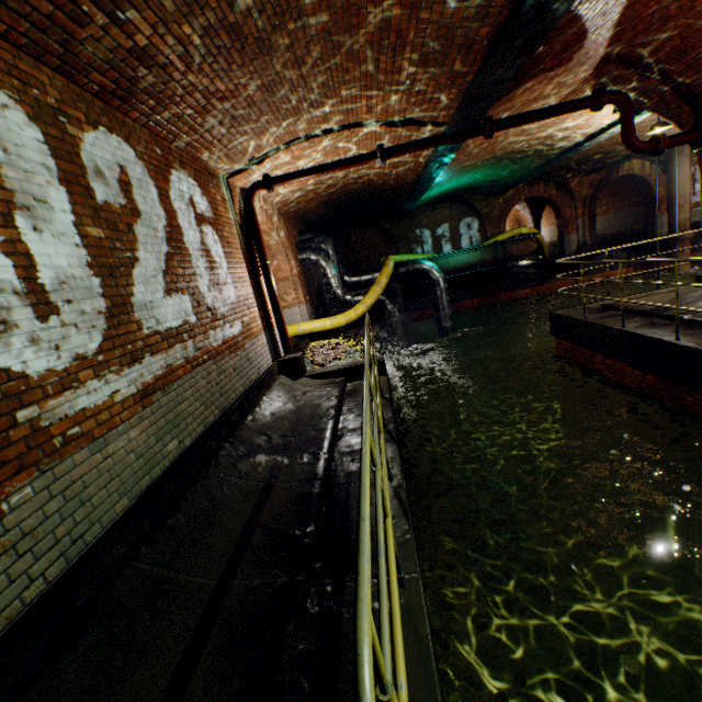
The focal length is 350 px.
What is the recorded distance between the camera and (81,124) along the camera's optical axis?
10.9 feet

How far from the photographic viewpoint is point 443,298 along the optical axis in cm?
1380

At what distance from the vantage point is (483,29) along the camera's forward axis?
394 cm

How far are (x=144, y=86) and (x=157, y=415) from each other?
3492 millimetres

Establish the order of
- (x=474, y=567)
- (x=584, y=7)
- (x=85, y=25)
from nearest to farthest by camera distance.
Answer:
(x=85, y=25)
(x=584, y=7)
(x=474, y=567)

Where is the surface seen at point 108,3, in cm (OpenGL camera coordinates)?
(-192, 275, -278)

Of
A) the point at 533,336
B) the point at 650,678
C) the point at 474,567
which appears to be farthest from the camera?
the point at 533,336

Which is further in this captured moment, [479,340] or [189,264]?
[479,340]

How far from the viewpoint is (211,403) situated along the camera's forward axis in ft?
15.3

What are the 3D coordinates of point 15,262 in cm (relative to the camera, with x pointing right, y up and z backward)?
(-233, 61, -244)

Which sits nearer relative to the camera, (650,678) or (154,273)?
(154,273)

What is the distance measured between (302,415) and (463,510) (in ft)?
22.4

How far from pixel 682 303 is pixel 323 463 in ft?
25.9

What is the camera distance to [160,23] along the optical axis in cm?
314

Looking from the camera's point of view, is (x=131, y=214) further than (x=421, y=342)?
No

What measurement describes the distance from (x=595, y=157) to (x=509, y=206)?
4699mm

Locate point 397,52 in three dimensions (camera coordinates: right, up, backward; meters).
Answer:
(0.58, 3.71, -4.36)

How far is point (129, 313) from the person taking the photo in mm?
3467

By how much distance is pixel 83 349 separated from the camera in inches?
112

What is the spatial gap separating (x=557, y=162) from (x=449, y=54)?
10.6 m

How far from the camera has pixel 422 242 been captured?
2067 cm

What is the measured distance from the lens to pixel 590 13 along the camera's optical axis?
4.35 m

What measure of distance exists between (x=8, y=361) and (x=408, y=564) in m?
3.09
